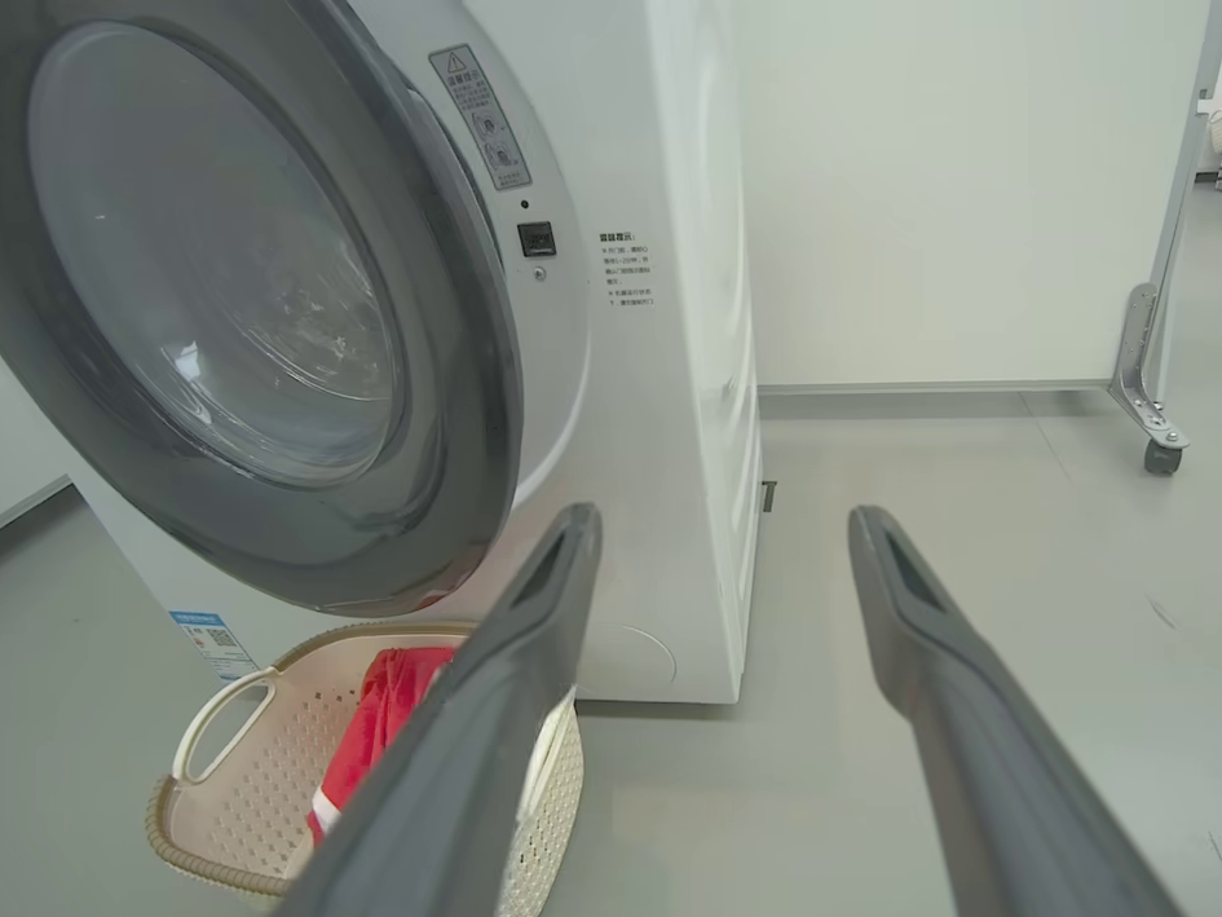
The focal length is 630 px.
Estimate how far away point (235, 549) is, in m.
0.501
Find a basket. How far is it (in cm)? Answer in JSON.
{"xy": [226, 825], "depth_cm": 48.7}
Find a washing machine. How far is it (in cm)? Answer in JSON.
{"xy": [243, 347], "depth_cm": 50.0}
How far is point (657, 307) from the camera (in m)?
0.404
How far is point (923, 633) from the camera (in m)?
0.082
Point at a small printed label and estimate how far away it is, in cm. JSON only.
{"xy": [203, 625], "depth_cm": 65.1}
